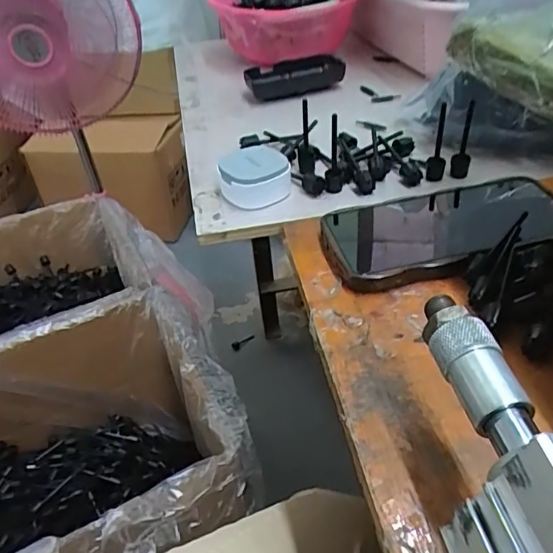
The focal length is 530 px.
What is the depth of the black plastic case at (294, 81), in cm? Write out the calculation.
Edges: (246, 86), (345, 68)
Physical size ≈ 11.1 cm
Apparent size = √((345 − 246)² + (86 − 68)²) = 101 px
Distance = focal length × physical size ÷ apparent size = 530 × 11.1 ÷ 101 = 58.2 cm
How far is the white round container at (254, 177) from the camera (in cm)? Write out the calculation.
Edges: (218, 177), (290, 177)
Physical size ≈ 5.9 cm
Apparent size = 290 − 218 = 72 px
Distance = focal length × physical size ÷ apparent size = 530 × 5.9 ÷ 72 = 43.4 cm
